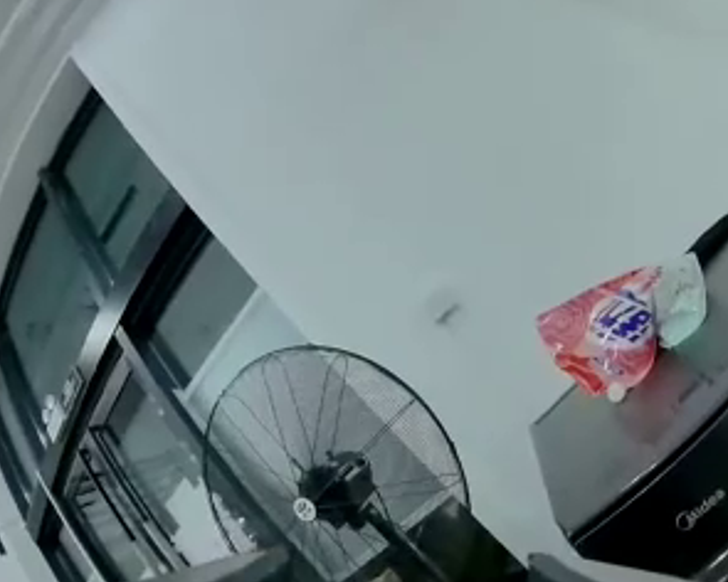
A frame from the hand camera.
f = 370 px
shallower of the surface at column 312, row 260 and the surface at column 82, row 499: the surface at column 312, row 260
distance from camera to the surface at column 428, row 191: 4 feet
the surface at column 561, row 260/the surface at column 364, row 230 closer to camera: the surface at column 561, row 260
true distance the surface at column 364, row 230 to the surface at column 208, row 70: 4 feet
the surface at column 208, row 70 depth value: 5 feet
